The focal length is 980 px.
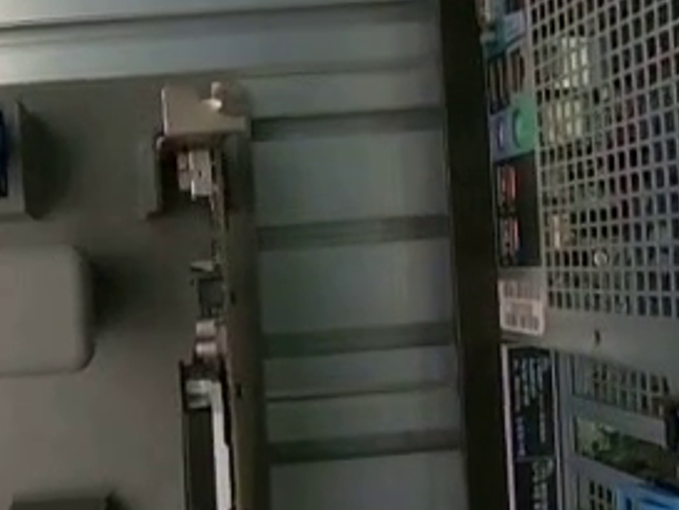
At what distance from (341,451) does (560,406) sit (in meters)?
0.079

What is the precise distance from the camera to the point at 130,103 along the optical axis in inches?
13.81

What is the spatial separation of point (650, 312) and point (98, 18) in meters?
0.213

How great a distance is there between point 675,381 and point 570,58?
3.90 inches

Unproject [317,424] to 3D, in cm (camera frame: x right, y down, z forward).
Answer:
(-0.9, 6.3, 36.5)

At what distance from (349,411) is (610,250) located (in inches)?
4.95

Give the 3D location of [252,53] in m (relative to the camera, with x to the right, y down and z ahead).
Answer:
(-0.033, -0.073, 0.362)

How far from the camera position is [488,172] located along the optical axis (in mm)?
359

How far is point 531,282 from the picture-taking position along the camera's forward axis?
33.4 centimetres

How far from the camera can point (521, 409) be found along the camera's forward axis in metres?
0.361

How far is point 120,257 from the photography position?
0.348 meters

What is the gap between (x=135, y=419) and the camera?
1.140ft

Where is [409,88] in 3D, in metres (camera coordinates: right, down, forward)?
(0.024, -0.060, 0.371)

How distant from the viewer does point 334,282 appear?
14.41 inches

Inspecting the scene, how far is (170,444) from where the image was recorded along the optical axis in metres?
0.350

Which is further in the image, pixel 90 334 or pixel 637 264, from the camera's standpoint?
pixel 637 264

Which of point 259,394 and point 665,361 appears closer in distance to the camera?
point 665,361

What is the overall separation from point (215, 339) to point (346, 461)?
0.105 metres

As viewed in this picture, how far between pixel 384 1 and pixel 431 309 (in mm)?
114

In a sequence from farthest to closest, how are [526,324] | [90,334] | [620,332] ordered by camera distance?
[526,324] > [620,332] > [90,334]

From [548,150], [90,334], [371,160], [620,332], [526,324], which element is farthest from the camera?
[371,160]

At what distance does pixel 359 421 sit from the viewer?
0.367 meters

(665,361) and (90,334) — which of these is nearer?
(90,334)
